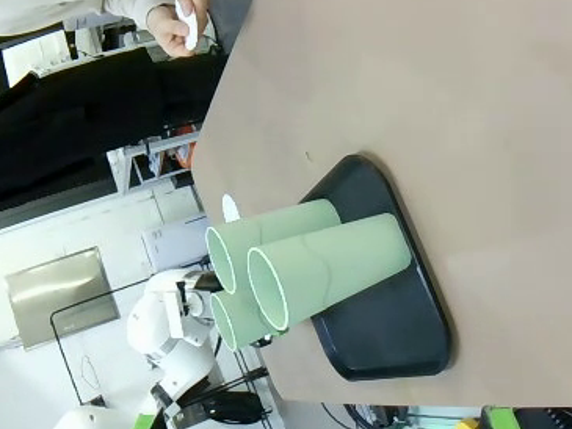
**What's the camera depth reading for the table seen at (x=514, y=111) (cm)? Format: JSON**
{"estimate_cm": 41}

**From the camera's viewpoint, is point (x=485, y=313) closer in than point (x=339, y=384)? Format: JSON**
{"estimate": true}

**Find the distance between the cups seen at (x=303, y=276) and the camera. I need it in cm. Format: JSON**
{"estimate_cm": 53}

